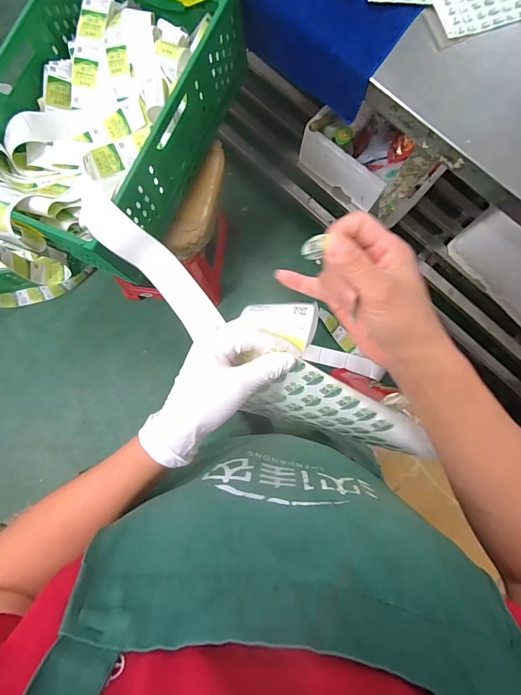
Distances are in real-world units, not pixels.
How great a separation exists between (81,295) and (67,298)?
6.0 centimetres

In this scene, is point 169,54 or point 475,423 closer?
point 475,423

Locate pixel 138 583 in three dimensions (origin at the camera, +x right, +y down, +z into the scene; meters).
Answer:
(-0.072, 0.136, 0.220)

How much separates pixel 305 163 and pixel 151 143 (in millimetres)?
759

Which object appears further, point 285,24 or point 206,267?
point 206,267

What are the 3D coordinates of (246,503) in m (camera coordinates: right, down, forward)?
(-0.012, 0.112, 0.279)

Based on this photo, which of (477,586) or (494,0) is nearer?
(477,586)

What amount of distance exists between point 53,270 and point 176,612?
104.1 centimetres

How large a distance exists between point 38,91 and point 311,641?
1.07 metres

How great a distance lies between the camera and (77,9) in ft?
2.48

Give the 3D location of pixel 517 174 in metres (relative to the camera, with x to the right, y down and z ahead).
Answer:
(0.441, -0.303, 0.643)

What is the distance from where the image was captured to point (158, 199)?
0.72m

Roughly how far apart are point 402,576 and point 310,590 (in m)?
0.06

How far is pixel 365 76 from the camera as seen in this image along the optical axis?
0.65m

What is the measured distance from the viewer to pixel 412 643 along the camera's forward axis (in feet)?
0.66

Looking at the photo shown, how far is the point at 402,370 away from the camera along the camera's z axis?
29.8cm

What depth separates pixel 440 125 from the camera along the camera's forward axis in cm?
64.9

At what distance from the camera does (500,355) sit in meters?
1.23

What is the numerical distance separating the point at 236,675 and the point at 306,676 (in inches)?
1.24

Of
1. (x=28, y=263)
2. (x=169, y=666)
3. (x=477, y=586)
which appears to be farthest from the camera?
(x=28, y=263)

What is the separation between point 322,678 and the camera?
0.18 meters

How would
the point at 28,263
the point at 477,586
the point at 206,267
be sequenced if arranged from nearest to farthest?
the point at 477,586 → the point at 28,263 → the point at 206,267

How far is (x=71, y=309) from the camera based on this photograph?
1.52 metres
